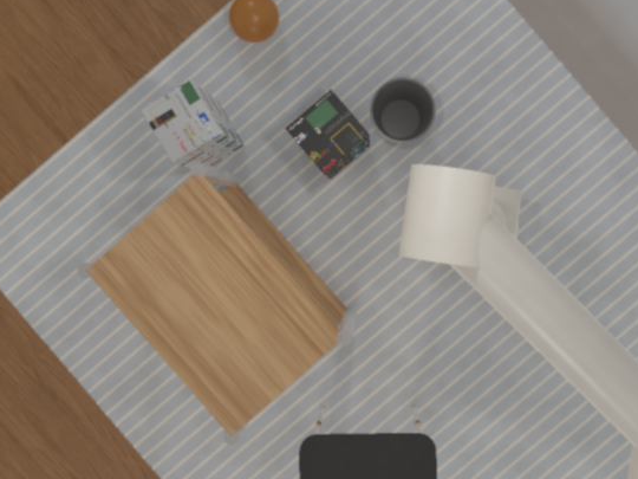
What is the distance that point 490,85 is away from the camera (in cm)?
135.1

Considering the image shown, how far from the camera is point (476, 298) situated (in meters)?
1.357

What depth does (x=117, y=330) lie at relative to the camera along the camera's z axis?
1.384 metres

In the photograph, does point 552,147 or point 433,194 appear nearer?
point 433,194

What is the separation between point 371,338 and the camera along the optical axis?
1.366m

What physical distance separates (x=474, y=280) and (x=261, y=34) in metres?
0.492

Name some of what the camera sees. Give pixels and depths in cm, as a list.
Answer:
- box (330, 134): 116.5 cm
- ball (254, 17): 130.0 cm
- cup (402, 110): 135.4 cm

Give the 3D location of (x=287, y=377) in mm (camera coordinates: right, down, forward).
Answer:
(-33, 147, 1083)

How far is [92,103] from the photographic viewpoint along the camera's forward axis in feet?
7.412

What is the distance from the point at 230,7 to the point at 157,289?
1.403 ft

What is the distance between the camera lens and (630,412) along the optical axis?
1.019 m

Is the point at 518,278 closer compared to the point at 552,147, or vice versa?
the point at 518,278

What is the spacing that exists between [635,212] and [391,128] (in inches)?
13.57

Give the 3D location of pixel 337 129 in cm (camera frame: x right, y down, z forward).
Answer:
(2.1, -12.6, 116.4)

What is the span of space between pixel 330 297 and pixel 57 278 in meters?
0.372

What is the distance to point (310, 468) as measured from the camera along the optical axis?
1.135 m

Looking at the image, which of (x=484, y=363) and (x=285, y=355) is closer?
(x=285, y=355)

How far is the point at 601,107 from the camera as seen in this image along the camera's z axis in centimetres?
169.5
